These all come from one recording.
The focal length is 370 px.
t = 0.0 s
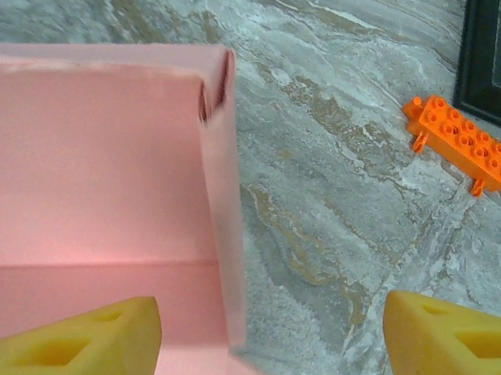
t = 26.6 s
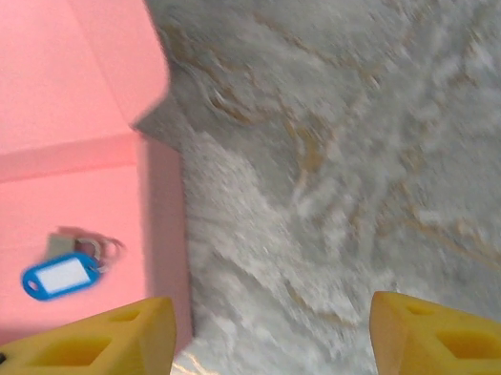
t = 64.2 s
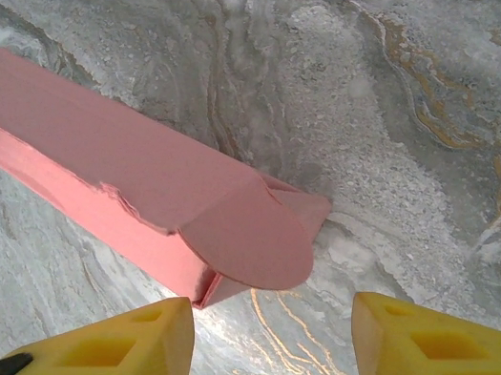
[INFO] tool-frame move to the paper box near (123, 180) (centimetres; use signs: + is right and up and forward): [-4.0, 2.6, 2.1]
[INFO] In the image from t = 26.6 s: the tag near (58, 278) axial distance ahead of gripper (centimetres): 9.2
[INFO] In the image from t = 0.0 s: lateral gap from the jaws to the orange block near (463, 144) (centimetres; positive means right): 15.8
